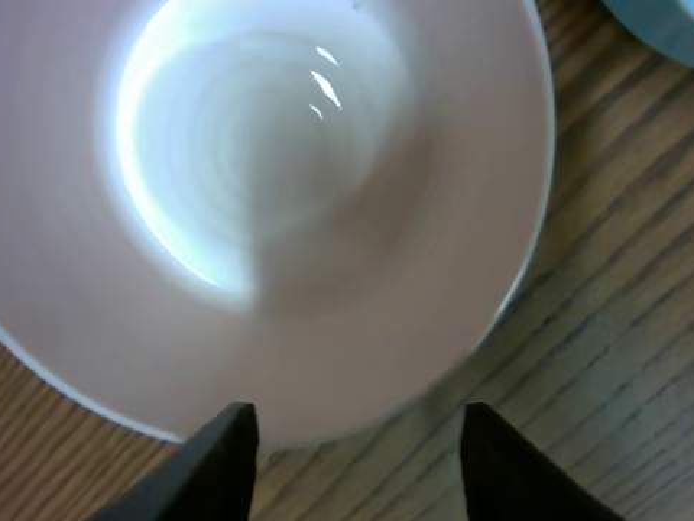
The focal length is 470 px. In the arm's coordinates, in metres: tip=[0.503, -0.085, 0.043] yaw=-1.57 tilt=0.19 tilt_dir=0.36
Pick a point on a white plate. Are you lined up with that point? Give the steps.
White plate: at (302, 308)
Spot straight below the gripper: (362, 335)
Error right in the picture: about -0.018 m
Error up in the picture: about 0.007 m
Picture right, in the arm's axes = (cos(yaw), sin(yaw)) = (cos(-1.57), sin(-1.57)) = (0.001, -1.000)
Picture up, in the arm's axes = (-sin(yaw), cos(yaw)) = (1.000, 0.001)
Move = error right * picture right + error up * picture up = -0.018 * (0.001, -1.000) + 0.007 * (1.000, 0.001) = (0.007, 0.018) m
Target = tip + move = (0.503, -0.085) + (0.007, 0.018) = (0.510, -0.067) m
Distance to move = sqrt(0.007^2 + 0.018^2) = 0.019 m
Lined up (within 0.02 m)? 0.019 < 0.02, so yes
